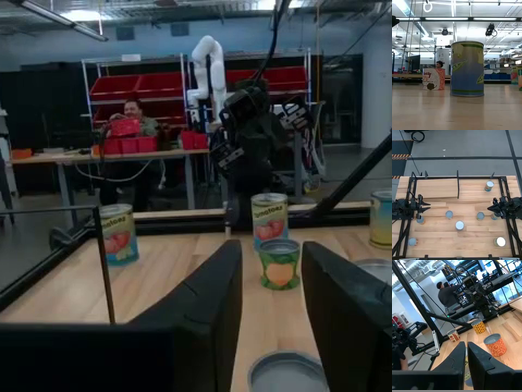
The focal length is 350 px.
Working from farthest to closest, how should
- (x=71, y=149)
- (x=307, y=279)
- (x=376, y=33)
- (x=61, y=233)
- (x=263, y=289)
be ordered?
1. (x=376, y=33)
2. (x=71, y=149)
3. (x=61, y=233)
4. (x=263, y=289)
5. (x=307, y=279)

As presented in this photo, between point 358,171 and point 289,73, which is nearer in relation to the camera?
point 358,171

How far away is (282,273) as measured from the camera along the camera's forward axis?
1.599ft

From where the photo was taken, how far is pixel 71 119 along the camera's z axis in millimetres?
4321

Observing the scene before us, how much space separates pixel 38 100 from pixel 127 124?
1.738 metres

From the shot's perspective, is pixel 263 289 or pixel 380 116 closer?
pixel 263 289

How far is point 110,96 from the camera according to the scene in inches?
146.41

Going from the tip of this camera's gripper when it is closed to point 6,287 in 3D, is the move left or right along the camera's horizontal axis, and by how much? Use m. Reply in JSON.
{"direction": "left", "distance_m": 0.315}

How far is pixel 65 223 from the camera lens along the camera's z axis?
385.9cm

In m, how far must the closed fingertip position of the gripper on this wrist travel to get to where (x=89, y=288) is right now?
0.530

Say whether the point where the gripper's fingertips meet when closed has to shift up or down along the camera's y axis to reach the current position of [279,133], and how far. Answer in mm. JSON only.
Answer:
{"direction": "up", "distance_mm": 124}

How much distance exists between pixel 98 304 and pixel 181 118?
10.448 feet

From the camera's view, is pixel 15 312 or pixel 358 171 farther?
pixel 358 171

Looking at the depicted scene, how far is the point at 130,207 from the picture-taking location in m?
0.665

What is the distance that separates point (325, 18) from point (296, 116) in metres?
5.023

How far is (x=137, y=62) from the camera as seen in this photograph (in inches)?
168.91

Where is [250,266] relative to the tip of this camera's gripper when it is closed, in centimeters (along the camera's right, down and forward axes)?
(6.9, 10.0, 48.8)

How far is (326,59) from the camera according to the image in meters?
4.787

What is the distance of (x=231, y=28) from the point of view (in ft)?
16.329

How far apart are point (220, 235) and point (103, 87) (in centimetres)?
345.0

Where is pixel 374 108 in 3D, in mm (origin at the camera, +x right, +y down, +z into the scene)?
(2539, -1250, 4706)

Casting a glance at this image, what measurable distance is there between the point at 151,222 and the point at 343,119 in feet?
15.337

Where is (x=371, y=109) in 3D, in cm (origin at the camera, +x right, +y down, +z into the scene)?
(249.3, -123.4, 471.3)

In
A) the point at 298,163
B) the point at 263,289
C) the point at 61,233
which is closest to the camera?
the point at 263,289

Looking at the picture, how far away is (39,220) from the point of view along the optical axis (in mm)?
4274

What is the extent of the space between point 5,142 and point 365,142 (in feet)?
14.529

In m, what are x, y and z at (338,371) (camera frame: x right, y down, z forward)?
(0.032, 0.039, 0.074)
